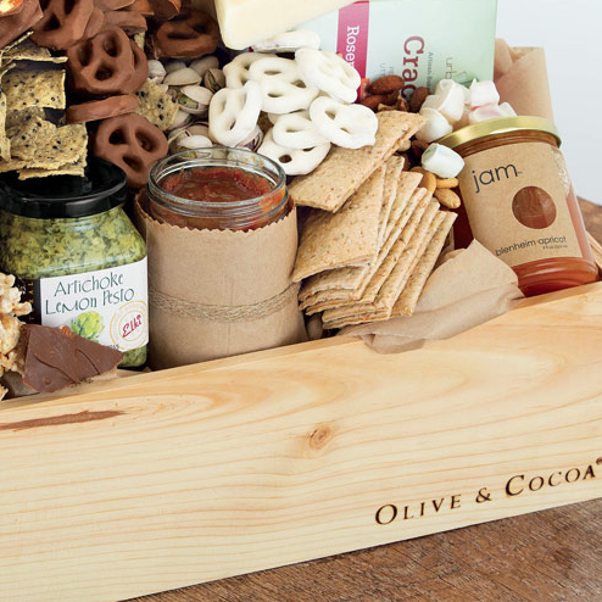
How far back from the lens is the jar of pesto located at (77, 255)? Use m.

0.803 m

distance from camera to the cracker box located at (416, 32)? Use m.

0.965 m

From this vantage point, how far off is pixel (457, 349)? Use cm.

85.1 cm

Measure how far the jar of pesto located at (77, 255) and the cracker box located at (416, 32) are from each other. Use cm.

25.9 cm

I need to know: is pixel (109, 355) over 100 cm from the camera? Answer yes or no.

no

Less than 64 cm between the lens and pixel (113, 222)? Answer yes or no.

no

